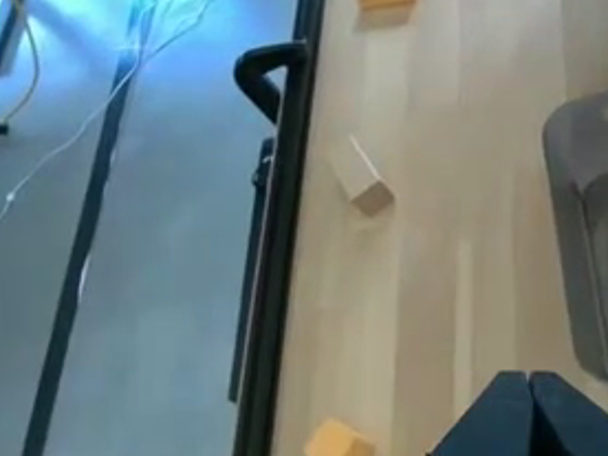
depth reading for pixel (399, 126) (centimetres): 64.1
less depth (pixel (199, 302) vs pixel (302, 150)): pixel (302, 150)
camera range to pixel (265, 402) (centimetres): 56.6
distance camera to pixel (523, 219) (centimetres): 53.1
